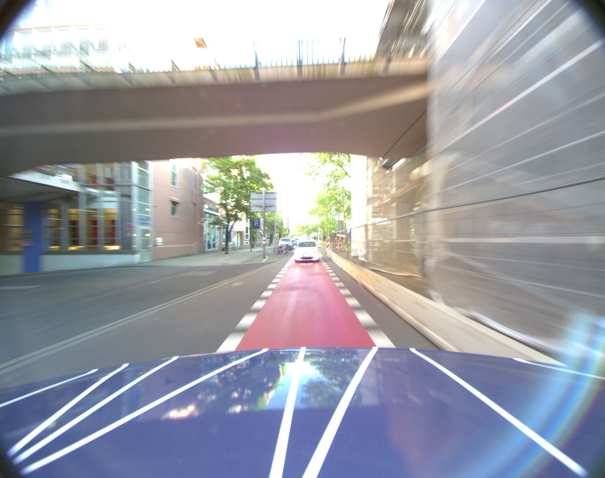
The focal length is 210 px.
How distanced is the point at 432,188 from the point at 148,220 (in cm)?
1708

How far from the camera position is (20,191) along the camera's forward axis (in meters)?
11.5

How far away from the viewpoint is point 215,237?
26.0 m

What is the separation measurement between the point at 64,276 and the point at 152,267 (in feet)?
13.3

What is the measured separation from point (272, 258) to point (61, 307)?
42.5 ft

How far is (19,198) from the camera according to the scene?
12258mm

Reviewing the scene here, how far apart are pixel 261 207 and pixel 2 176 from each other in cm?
1268

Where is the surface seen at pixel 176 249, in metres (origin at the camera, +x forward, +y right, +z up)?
(17.74, -10.64, -0.66)

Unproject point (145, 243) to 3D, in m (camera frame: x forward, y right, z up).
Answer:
(16.94, -12.62, -0.14)

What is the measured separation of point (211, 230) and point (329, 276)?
19.6 meters

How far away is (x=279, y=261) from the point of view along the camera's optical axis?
16193 mm

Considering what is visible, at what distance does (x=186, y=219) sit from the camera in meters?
19.5

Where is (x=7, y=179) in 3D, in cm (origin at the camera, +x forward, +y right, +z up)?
(945, -1316, 275)

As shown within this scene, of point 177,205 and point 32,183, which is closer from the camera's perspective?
point 32,183

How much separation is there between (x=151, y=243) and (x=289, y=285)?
12.7 metres

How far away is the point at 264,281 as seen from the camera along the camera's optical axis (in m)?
8.56

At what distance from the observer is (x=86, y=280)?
9.45m

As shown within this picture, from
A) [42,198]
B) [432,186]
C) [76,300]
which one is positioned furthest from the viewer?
[42,198]

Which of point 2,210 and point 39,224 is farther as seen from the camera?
point 2,210

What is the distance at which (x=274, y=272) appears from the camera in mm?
10936

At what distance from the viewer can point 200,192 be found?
71.5ft

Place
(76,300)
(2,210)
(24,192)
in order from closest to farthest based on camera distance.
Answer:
(76,300), (24,192), (2,210)

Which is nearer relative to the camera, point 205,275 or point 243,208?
point 205,275
